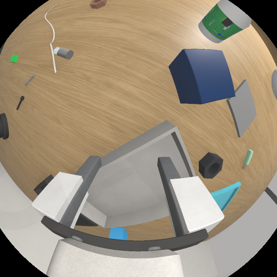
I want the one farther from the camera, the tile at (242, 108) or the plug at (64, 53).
The tile.
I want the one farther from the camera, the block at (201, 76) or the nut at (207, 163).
The nut.
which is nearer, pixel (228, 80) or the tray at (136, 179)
Pixel (228, 80).
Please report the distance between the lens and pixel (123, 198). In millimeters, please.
171 millimeters.
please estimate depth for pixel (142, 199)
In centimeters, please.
17.1 centimeters.
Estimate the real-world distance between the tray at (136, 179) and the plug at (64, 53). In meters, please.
0.222 meters.
